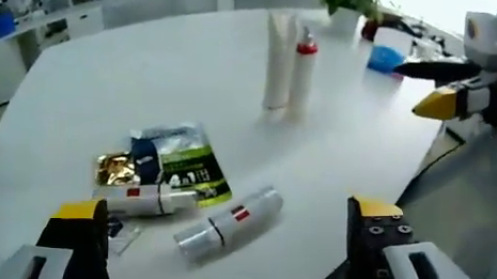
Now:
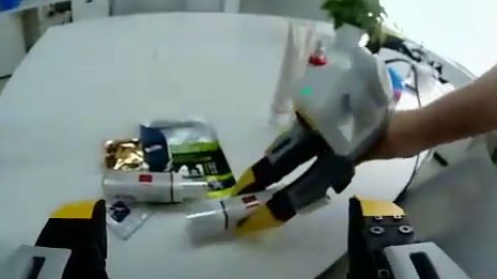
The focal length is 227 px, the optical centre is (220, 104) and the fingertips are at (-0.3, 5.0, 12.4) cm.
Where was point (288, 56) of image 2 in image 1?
[272, 48]
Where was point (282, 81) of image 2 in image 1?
[270, 75]
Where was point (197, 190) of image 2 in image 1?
[186, 200]
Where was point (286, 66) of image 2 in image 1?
[273, 59]
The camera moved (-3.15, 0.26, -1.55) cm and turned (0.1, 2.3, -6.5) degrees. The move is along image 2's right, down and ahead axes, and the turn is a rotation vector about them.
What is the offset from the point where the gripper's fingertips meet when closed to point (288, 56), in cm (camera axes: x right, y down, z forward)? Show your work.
Same point in image 1: (272, 48)
Lens distortion: small
Corrected for the turn = (272, 48) rotated by (-0.1, -2.3, 6.5) degrees = (268, 55)
Shift in x = 268 − 288 = -20 px
Pixels from centre = 268 − 220 = 48 px
Depth = (focal length × move right − pixels from centre × move ahead) ÷ shift = (227 × (-3.15) − 48 × (-1.55)) ÷ (-20) = (-715.05 − (-74.4)) ÷ (-20) = -640.65 ÷ (-20) = 32.0 cm
Right of the camera ≈ 10.0 cm
Down from the camera ≈ -7.2 cm
Offset = (right, down, depth) − fingertips = (10.0, -7.2, 32.0) − (-0.3, 5.0, 12.4) = (10.3, -12.2, 19.6) cm
Between the fingers? no
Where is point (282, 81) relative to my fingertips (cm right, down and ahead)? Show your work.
Same point in image 1: (270, 75)
Lens distortion: small
Corrected for the turn = (270, 75) rotated by (-0.1, -2.3, 6.5) degrees = (263, 81)
Shift in x = 263 − 282 = -19 px
Pixels from centre = 263 − 220 = 43 px
Depth = (focal length × move right − pixels from centre × move ahead) ÷ shift = (227 × (-3.15) − 43 × (-1.55)) ÷ (-19) = (-715.05 − (-66.65)) ÷ (-19) = -648.4 ÷ (-19) = 34.1 cm
Right of the camera ≈ 9.6 cm
Down from the camera ≈ -3.6 cm
Offset = (right, down, depth) − fingertips = (9.6, -3.6, 34.1) − (-0.3, 5.0, 12.4) = (9.9, -8.6, 21.7) cm
Between the fingers? no
